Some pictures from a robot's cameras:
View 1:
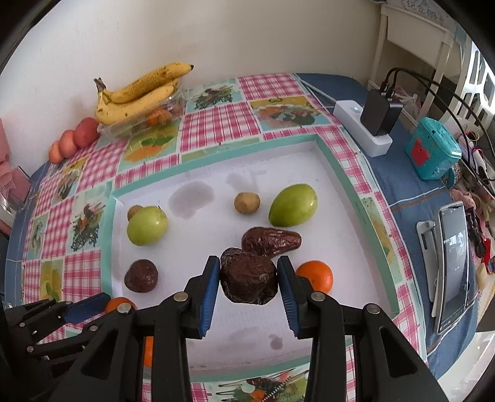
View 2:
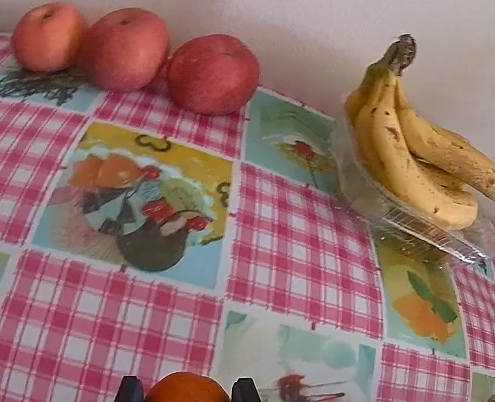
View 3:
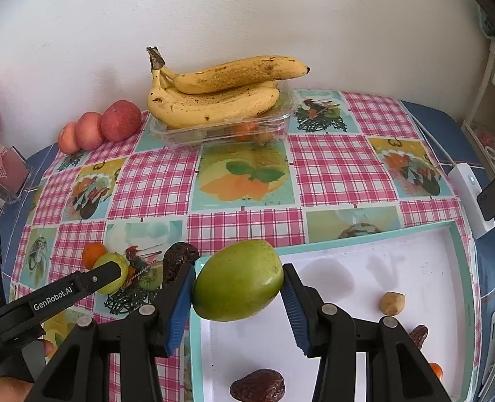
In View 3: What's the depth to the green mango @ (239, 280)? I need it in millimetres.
Approx. 92 mm.
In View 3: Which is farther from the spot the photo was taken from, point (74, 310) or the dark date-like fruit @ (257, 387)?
Point (74, 310).
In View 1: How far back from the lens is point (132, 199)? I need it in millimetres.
Approx. 232 mm.
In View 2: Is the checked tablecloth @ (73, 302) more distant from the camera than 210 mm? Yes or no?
No.
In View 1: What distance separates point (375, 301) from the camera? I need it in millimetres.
Approx. 149 mm.
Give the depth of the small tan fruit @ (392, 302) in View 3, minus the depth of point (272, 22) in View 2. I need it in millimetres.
-183 mm.
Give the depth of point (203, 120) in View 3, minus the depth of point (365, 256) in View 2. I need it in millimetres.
-40 mm.
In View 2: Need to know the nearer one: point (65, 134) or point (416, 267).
Point (65, 134).
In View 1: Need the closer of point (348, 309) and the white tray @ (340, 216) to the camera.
Point (348, 309).
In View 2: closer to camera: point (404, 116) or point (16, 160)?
Point (16, 160).
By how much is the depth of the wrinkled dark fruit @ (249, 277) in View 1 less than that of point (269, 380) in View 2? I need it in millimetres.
79 mm.
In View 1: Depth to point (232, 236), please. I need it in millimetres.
Approx. 197 mm.
